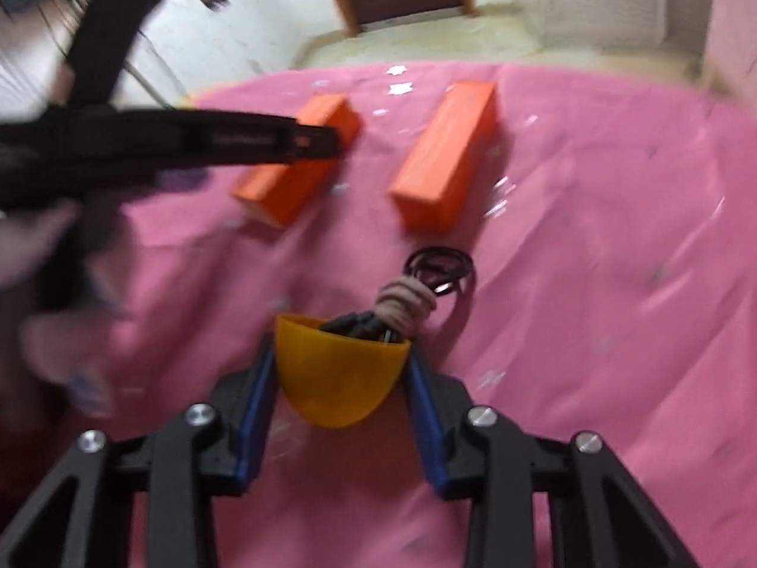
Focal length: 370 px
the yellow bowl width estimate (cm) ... 3.5
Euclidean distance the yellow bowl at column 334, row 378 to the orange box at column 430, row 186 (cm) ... 9.0
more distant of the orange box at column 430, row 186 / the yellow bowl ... orange box
